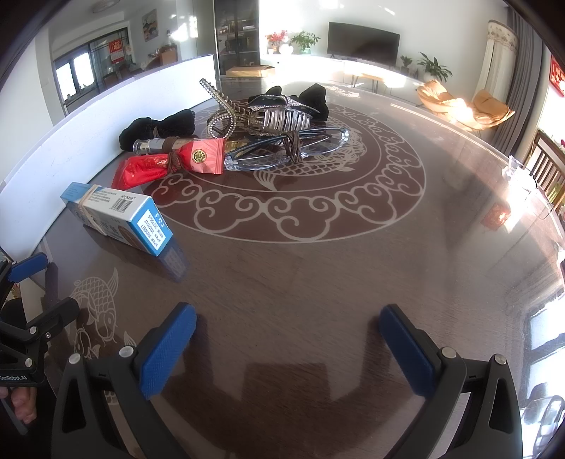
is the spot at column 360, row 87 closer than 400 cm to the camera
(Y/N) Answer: Y
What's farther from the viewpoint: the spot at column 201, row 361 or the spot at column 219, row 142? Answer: I think the spot at column 219, row 142.
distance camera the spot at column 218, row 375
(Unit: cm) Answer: The spot at column 218, row 375 sits about 9.2 cm away.
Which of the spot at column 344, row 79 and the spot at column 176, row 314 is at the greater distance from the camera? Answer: The spot at column 344, row 79 sits farther back.
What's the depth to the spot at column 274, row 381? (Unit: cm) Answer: About 9.2 cm from the camera.
